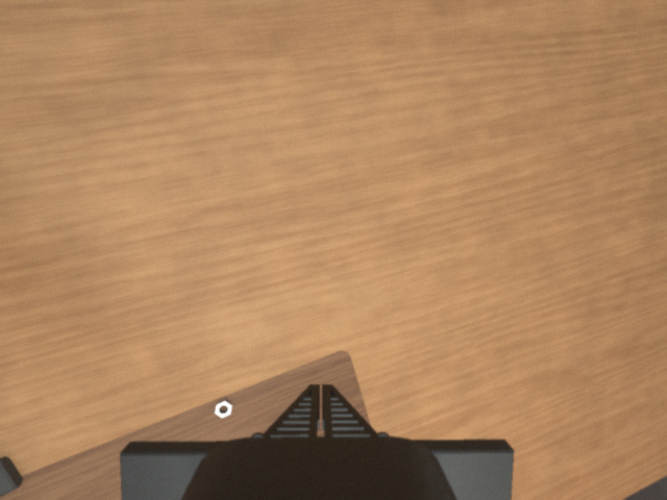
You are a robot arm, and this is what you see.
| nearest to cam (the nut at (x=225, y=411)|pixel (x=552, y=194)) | The nut at (x=225, y=411) |
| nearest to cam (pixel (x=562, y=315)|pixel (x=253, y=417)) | Pixel (x=253, y=417) |
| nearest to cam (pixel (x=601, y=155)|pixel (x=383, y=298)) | Pixel (x=383, y=298) |
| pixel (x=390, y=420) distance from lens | 0.451 m |
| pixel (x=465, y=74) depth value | 0.446 m |
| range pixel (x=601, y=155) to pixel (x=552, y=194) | 0.102 m |
